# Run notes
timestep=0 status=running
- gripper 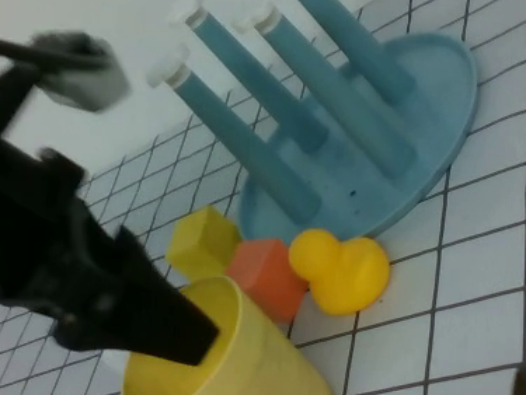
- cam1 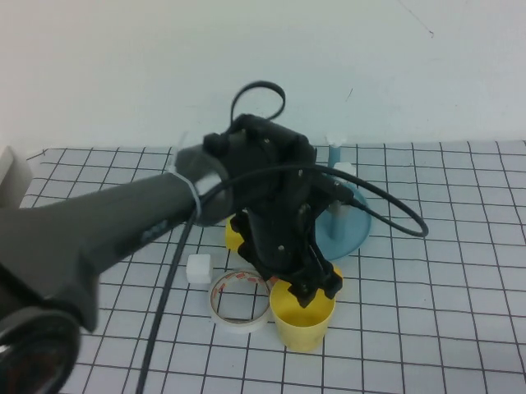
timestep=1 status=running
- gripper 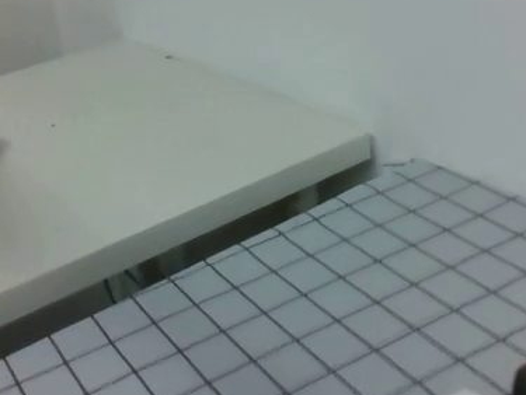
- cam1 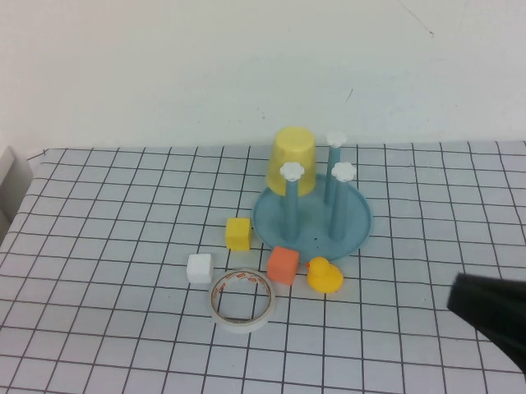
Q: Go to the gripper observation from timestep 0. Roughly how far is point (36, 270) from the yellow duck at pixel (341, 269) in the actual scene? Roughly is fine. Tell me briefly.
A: approx 148 mm
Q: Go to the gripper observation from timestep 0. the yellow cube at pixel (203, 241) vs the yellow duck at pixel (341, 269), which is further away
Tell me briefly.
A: The yellow cube is farther.
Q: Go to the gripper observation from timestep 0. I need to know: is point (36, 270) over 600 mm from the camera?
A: no
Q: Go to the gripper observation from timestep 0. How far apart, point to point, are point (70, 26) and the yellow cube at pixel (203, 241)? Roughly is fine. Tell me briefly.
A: ~222 mm
